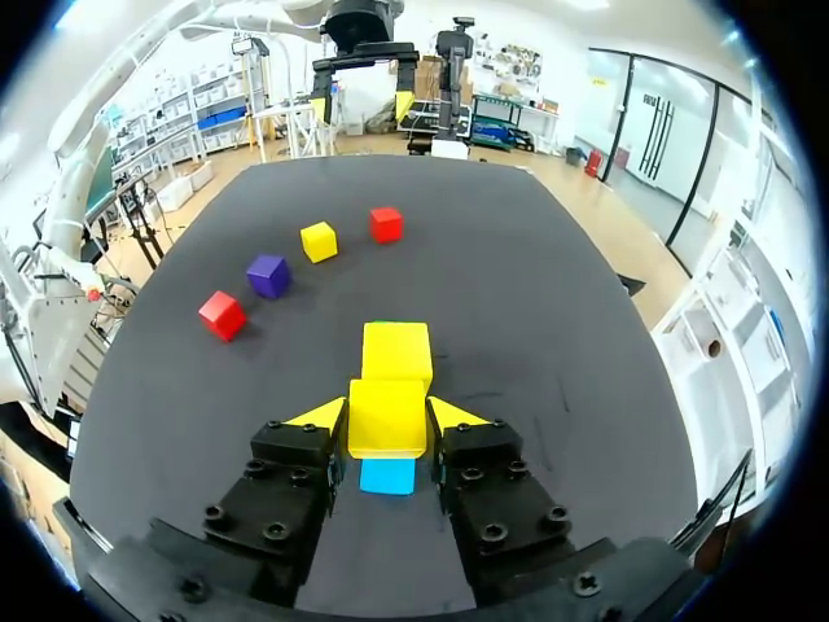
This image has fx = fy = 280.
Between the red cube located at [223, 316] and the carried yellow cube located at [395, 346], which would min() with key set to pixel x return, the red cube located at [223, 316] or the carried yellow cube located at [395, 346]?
the red cube
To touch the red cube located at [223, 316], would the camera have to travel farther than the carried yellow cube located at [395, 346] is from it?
yes
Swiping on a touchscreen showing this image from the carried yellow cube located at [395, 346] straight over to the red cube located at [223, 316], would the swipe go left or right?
left
